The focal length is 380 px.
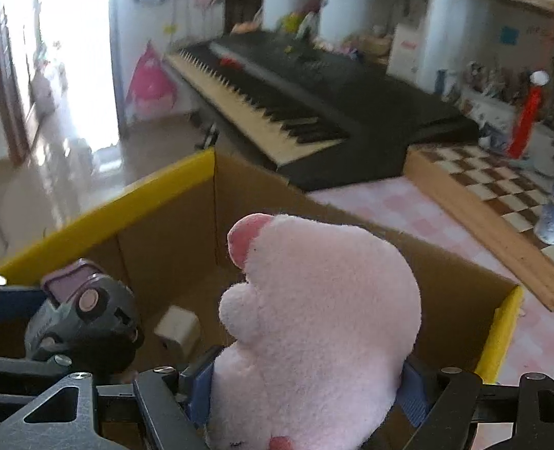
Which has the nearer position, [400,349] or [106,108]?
[400,349]

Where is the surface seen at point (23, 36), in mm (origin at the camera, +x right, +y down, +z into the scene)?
(-1646, -1254, 1861)

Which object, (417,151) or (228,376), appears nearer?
(228,376)

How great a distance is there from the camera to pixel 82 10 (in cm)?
193.3

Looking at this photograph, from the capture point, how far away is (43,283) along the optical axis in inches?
6.22

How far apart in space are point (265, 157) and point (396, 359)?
0.438 metres

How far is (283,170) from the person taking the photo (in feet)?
1.581

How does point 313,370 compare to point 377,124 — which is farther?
point 377,124

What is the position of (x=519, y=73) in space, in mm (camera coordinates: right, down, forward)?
(499, -335, 646)

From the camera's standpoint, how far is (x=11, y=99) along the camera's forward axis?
194.0cm

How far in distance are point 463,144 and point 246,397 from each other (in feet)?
1.741

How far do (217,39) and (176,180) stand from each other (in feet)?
3.355

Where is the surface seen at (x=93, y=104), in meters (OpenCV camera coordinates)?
(-1.298, -0.868, 2.403)

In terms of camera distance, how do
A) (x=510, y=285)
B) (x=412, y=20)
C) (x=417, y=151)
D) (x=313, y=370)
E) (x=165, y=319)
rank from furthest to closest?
(x=412, y=20) > (x=417, y=151) > (x=165, y=319) > (x=510, y=285) > (x=313, y=370)

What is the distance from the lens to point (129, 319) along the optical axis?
0.533 feet

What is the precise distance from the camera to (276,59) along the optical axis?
33.73 inches

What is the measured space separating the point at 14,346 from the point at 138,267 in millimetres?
109

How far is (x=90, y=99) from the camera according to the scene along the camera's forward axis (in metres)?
2.374

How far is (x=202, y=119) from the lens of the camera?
2.455 metres

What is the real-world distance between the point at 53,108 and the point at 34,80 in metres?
0.366

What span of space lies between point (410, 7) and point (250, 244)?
105.3 centimetres

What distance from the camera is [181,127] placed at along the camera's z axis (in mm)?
2466

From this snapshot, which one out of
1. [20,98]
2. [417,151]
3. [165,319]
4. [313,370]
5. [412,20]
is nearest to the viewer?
[313,370]
